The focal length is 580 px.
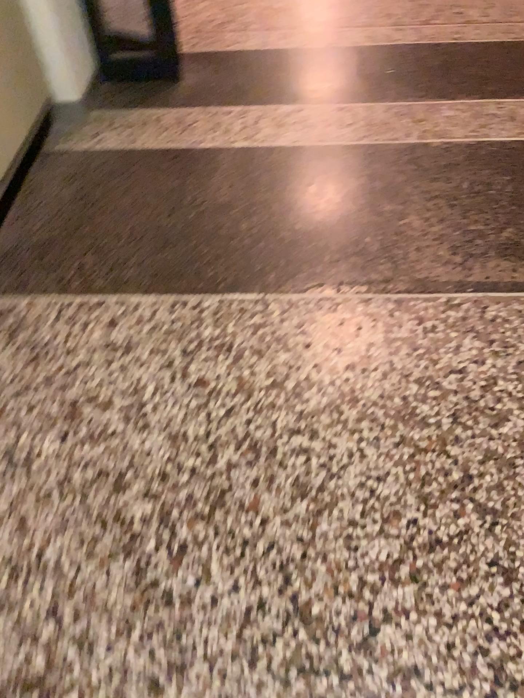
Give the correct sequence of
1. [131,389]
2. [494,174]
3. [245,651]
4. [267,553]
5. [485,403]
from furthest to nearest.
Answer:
[494,174] → [131,389] → [485,403] → [267,553] → [245,651]

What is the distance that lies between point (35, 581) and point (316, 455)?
2.08 feet

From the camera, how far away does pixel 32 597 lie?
3.73ft

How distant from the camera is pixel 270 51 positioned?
2.64 metres

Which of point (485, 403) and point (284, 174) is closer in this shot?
point (485, 403)

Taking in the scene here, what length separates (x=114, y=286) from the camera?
168cm

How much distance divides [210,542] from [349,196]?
47.1 inches

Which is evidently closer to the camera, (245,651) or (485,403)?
(245,651)

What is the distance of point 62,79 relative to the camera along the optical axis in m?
2.17

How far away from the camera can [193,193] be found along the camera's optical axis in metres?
1.94

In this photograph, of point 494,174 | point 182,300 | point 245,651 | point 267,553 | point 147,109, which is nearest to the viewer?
point 245,651

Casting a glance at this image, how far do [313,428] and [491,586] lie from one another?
0.48 metres

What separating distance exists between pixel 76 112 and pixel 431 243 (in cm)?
153

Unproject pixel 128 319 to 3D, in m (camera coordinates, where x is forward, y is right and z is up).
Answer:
(1.60, -0.37, 0.06)

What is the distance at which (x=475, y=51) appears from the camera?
254cm

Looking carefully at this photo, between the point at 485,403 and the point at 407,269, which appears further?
the point at 407,269

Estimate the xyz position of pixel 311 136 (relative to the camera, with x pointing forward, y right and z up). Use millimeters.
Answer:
(2148, 186, 762)

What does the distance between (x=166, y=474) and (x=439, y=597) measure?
0.61 meters

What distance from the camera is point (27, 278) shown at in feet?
5.67

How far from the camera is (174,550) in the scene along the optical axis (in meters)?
1.18

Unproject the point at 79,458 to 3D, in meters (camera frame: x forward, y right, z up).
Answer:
(1.33, -0.42, -0.27)

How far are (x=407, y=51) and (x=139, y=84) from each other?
118 centimetres

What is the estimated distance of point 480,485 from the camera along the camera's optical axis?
4.03 feet
